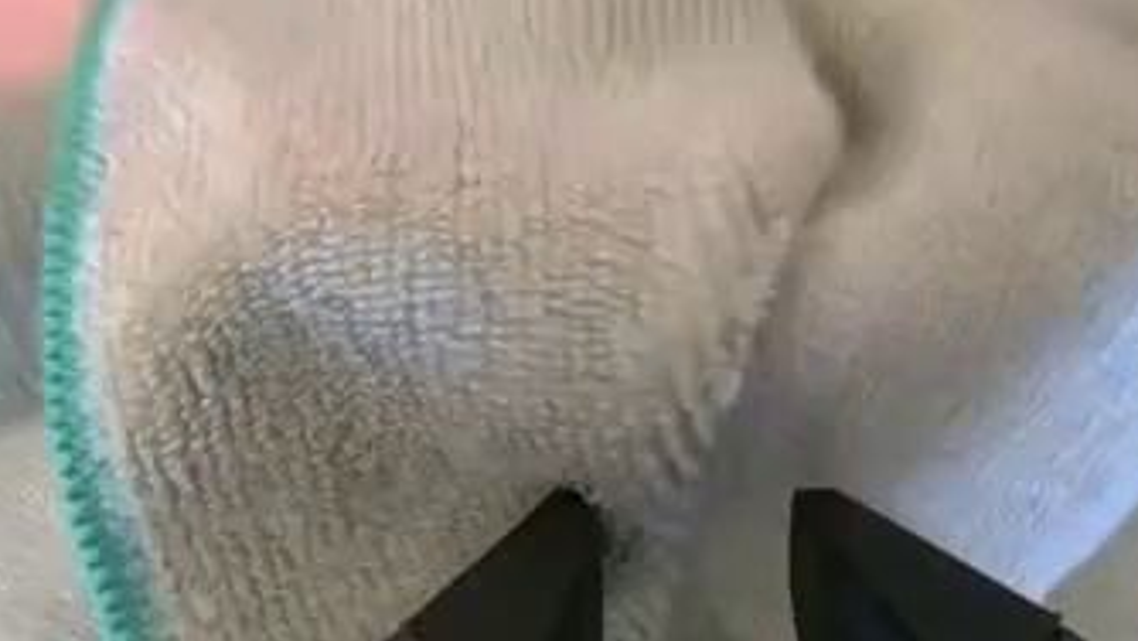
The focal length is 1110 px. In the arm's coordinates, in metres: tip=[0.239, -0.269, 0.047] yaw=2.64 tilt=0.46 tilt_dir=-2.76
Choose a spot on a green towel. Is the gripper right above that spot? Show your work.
Green towel: at (672, 455)
Where the gripper would land: (701, 533)
Gap right in the picture ≈ -0.006 m
Gap up in the picture ≈ 0.009 m
Picture right, in the arm's axes = (cos(yaw), sin(yaw)) = (cos(2.64), sin(2.64)) = (-0.877, 0.481)
Picture up, in the arm's axes = (-sin(yaw), cos(yaw)) = (-0.481, -0.877)
Move = gap right × picture right + gap up × picture up = -0.006 × (-0.877, 0.481) + 0.009 × (-0.481, -0.877) = (0.001, -0.011) m
New position = tip + move = (0.239, -0.269) + (0.001, -0.011) = (0.240, -0.280) m
Length of the move = √(0.001² + (-0.011)²) = 0.011 m
Lined up (within 0.02 m)? 0.011 < 0.02, so yes
